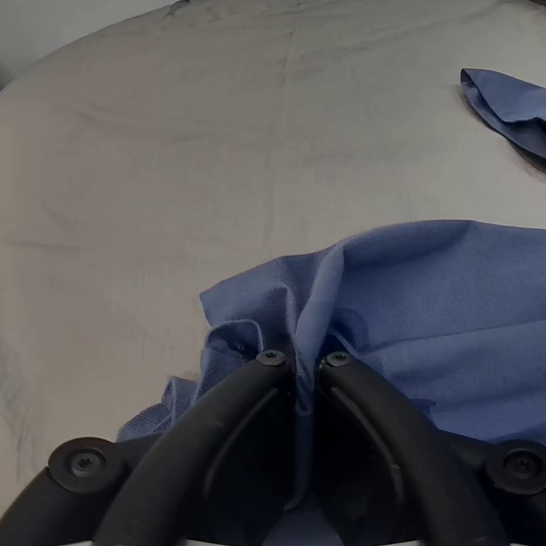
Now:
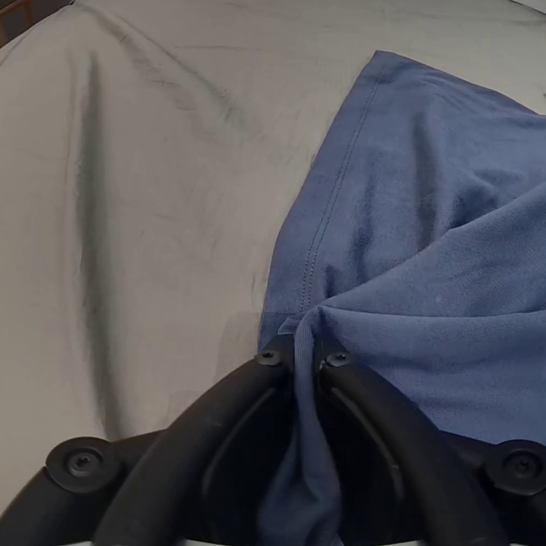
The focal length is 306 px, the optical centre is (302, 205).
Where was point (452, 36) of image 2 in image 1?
[394, 80]
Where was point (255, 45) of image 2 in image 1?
[68, 226]
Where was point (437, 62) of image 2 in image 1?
[370, 172]
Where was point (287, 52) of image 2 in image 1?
[102, 242]
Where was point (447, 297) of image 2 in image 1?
moved
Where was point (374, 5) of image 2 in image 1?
[273, 54]
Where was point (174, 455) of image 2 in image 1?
on the gripper
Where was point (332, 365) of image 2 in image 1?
on the gripper
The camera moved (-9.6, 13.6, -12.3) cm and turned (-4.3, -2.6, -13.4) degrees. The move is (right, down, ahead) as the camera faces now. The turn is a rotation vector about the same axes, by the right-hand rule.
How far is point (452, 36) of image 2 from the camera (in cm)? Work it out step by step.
In image 1: (394, 80)
Lens distortion: too large to triangulate
Estimated depth ≈ 36.1 cm
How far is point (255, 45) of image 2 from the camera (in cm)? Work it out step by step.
In image 1: (68, 226)
Lens distortion: too large to triangulate
Estimated depth ≈ 29.5 cm
